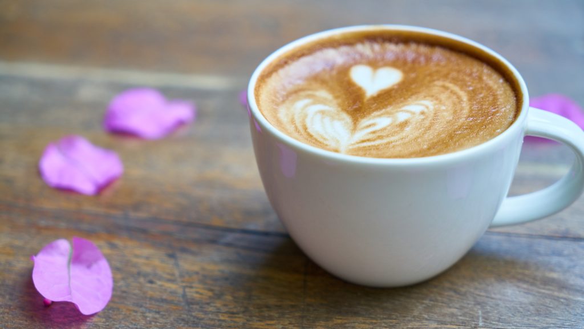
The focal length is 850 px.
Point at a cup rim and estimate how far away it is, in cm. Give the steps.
Pixel: (366, 160)
Edge pixels: (247, 96), (527, 106)
Size in pixels = √((527 - 247)² + (106 - 96)²) = 280 px
Real size ≈ 8.3 cm
Distance from the camera = focal length × real size / size in pixels = 850 × 8.3 / 280 = 25.2 cm
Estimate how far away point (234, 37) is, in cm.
46.5
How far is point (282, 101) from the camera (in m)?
0.28
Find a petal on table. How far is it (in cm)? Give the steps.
Pixel: (146, 113)
Edge pixels: (105, 113), (194, 113)
Size in pixels = 194 - 105 = 89 px
Real size ≈ 4.0 cm
Distance from the camera = focal length × real size / size in pixels = 850 × 4.0 / 89 = 38.2 cm
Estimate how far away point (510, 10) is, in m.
0.48
